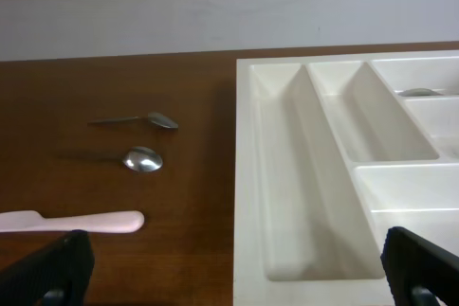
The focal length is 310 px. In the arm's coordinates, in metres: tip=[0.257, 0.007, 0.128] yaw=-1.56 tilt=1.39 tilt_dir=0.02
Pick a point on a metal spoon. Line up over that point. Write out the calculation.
Metal spoon: pixel (142, 160)
Spot straight below the gripper: below the image
Gap right in the image ≈ -0.109 m
Gap up in the image ≈ 0.189 m
Image right, in the arm's axes = (cos(yaw), sin(yaw)) = (cos(-1.56), sin(-1.56)) = (0.011, -1.000)
Image up, in the arm's axes = (-sin(yaw), cos(yaw)) = (1.000, 0.011)
Move = gap right · image right + gap up · image up = -0.109 · (0.011, -1.000) + 0.189 · (1.000, 0.011) = (0.188, 0.111) m
New position = tip + move = (0.257, 0.007) + (0.188, 0.111) = (0.445, 0.118) m
Length of the move = √(0.188² + 0.111²) = 0.218 m
Lined up to begin with (within 0.02 m)? 0.218 ≥ 0.02, so no
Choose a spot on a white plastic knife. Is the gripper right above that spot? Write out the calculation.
White plastic knife: pixel (16, 221)
Spot straight below the gripper: below the image
Gap right in the image ≈ -0.211 m
Gap up in the image ≈ 0.119 m
Image right, in the arm's axes = (cos(yaw), sin(yaw)) = (cos(-1.56), sin(-1.56)) = (0.011, -1.000)
Image up, in the arm's axes = (-sin(yaw), cos(yaw)) = (1.000, 0.011)
Move = gap right · image right + gap up · image up = -0.211 · (0.011, -1.000) + 0.119 · (1.000, 0.011) = (0.117, 0.212) m
New position = tip + move = (0.257, 0.007) + (0.117, 0.212) = (0.374, 0.219) m
Length of the move = √(0.117² + 0.212²) = 0.242 m
Lined up (within 0.02 m)? 0.242 ≥ 0.02, so no
